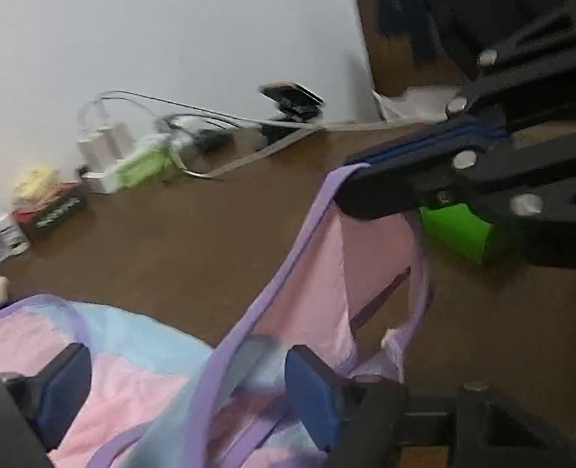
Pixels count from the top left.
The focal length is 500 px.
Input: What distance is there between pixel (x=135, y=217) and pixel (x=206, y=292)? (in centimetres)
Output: 24 cm
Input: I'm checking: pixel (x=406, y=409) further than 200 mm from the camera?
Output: no
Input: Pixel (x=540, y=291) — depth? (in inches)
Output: 12 in
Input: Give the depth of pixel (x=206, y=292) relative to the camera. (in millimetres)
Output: 412 mm
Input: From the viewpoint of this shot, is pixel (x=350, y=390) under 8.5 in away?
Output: yes
